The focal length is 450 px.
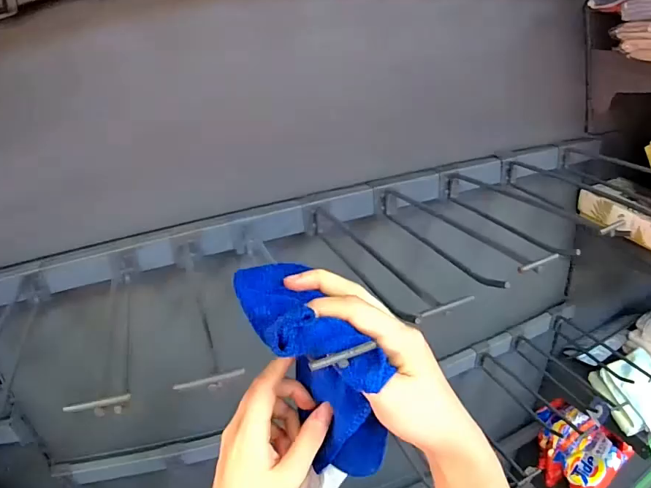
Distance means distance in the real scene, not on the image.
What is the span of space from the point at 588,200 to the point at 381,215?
419 millimetres

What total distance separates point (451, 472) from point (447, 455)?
0.052 feet

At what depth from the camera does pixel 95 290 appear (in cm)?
42.6

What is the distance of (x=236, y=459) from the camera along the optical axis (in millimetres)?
259

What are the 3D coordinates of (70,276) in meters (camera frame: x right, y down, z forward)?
(-0.242, 0.033, 0.382)

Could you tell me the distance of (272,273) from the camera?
286 mm

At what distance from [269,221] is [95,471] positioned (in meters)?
0.414

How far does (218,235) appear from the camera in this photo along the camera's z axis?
1.406 ft

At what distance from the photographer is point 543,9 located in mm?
518

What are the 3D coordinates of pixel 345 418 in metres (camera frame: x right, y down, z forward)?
(0.015, 0.110, 0.269)

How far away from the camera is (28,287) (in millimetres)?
369

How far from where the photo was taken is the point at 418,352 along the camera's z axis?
0.251 meters

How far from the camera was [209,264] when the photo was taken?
44.2cm

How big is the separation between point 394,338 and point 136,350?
32.5cm

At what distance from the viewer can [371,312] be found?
255 millimetres

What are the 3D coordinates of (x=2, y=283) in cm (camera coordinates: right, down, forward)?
(-31.8, 4.1, 36.3)
